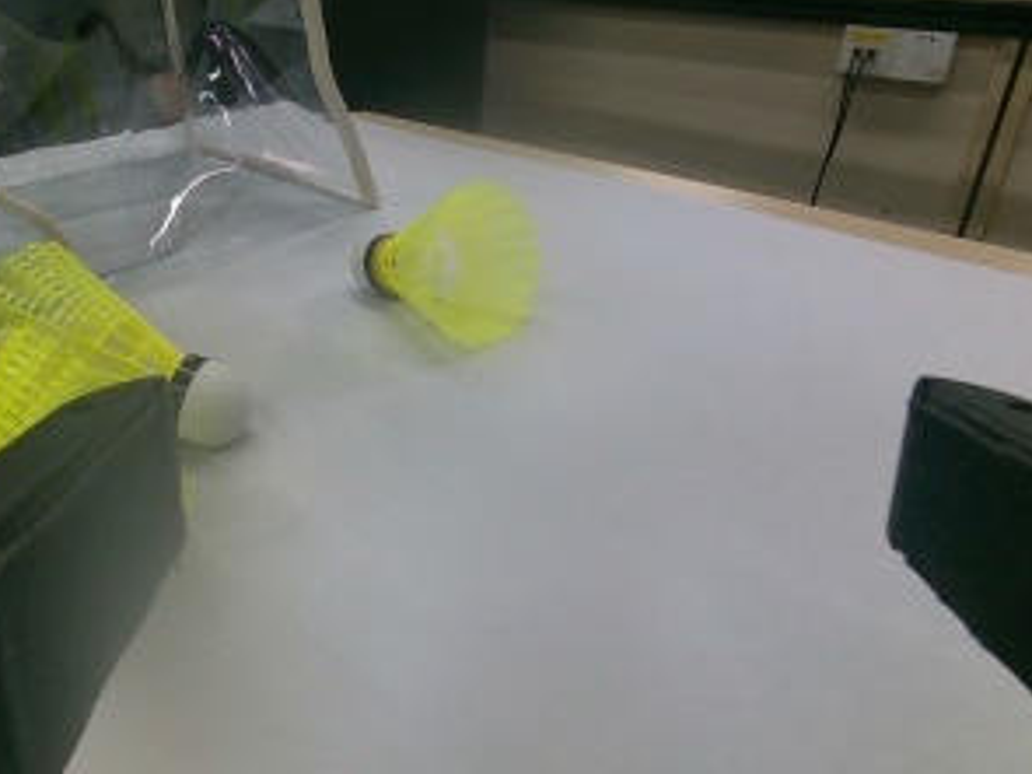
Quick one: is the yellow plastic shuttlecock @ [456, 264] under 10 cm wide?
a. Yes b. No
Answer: a
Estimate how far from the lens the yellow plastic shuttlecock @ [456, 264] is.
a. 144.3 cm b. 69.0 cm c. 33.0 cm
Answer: c
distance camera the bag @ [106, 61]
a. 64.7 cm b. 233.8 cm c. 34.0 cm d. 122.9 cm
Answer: c
